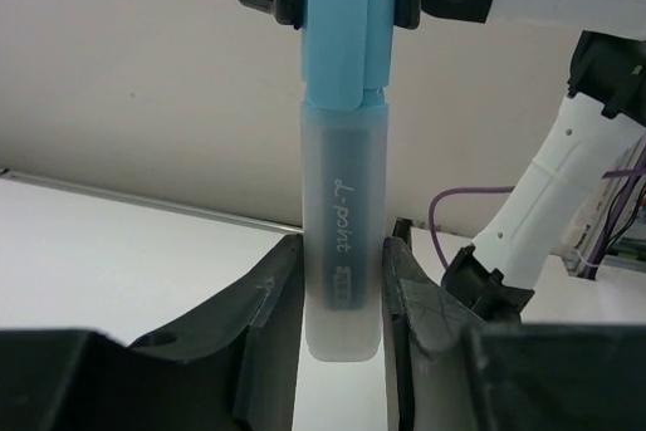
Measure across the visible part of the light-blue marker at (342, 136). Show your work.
True size ~ 2.2 cm
Edges: (302, 136), (386, 137)
Size in pixels = sqrt((386 - 302)**2 + (137 - 136)**2) = 84 px
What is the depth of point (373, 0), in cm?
11.1
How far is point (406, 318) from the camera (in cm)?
8.5
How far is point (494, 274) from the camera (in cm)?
48.2
